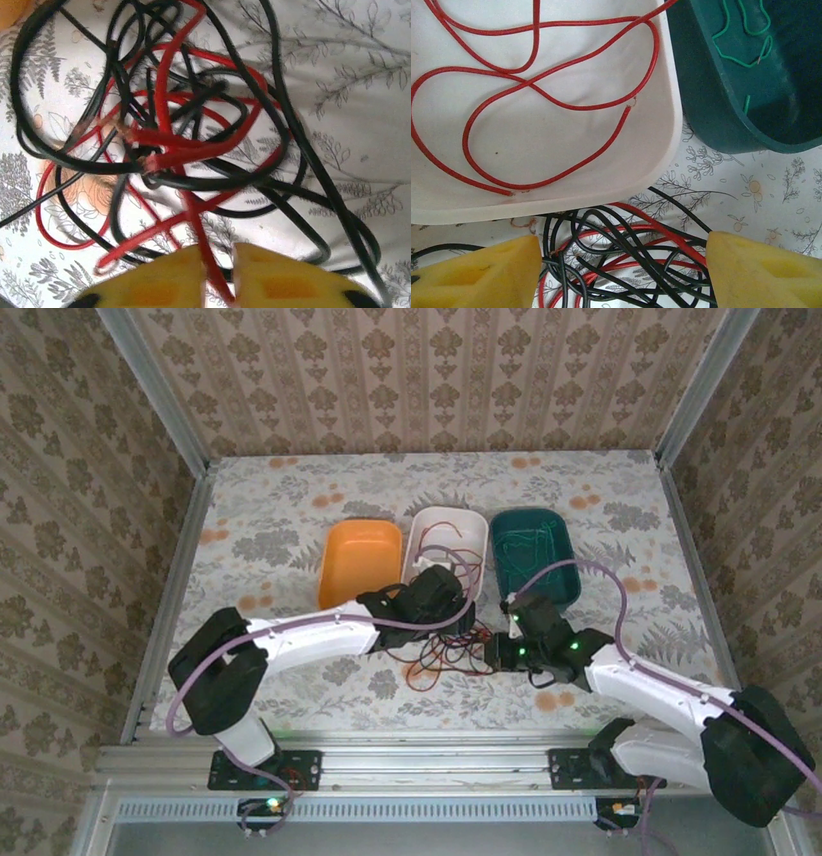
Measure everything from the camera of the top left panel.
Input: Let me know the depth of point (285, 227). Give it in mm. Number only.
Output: 135
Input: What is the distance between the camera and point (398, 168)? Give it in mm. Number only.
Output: 111
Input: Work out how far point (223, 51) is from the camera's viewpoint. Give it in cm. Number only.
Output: 14.3
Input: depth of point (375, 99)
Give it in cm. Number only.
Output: 11.3
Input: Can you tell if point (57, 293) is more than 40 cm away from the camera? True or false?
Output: False
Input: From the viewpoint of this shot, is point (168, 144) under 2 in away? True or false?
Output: False
